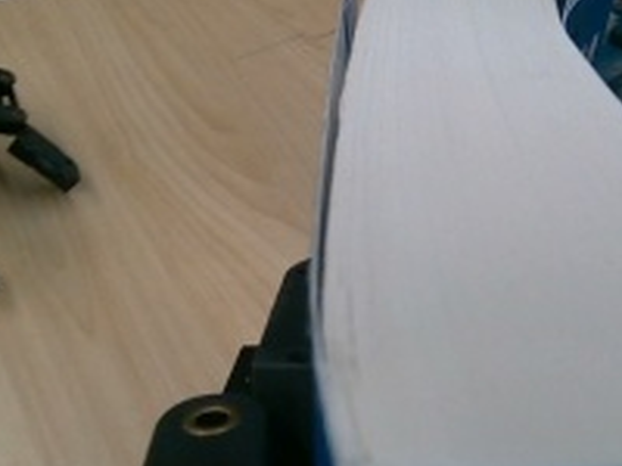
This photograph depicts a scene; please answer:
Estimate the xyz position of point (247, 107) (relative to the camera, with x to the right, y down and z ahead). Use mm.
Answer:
(-42, -85, 470)

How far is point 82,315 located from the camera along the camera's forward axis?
1.214 feet

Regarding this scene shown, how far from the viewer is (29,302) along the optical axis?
375 millimetres

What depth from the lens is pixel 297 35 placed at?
51.9 centimetres

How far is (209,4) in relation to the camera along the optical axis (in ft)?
1.784

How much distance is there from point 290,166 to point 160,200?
0.269ft

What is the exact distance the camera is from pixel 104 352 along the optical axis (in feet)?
1.166

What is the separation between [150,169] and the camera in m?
0.435

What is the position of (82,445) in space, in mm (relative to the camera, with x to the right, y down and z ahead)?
(-105, 99, 324)

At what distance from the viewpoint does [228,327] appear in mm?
363

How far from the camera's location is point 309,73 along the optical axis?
0.491m

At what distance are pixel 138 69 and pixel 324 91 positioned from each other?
0.132 meters

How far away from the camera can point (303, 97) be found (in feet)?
1.561

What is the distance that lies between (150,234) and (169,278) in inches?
1.32

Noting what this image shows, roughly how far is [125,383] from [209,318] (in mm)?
53

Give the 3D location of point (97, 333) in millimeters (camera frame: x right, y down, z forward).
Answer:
(-109, 53, 362)

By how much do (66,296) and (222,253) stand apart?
8.4cm

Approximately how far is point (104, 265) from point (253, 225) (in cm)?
8.5
